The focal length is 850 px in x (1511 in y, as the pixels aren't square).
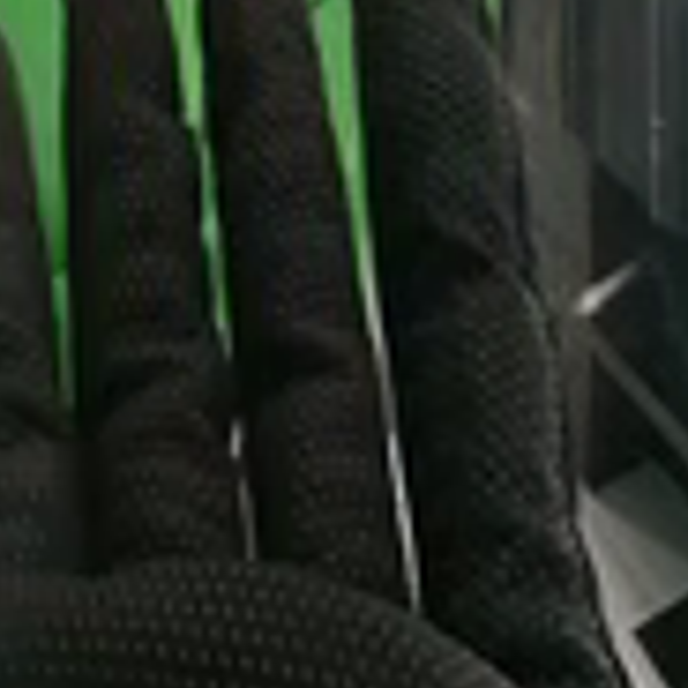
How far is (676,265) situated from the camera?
295.2 cm

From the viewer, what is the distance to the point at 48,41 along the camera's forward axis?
4.441 ft

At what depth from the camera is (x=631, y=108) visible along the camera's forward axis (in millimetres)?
2587

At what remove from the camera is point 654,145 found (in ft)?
8.355

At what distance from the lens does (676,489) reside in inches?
140.81

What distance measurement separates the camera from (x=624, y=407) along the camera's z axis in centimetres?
359.2
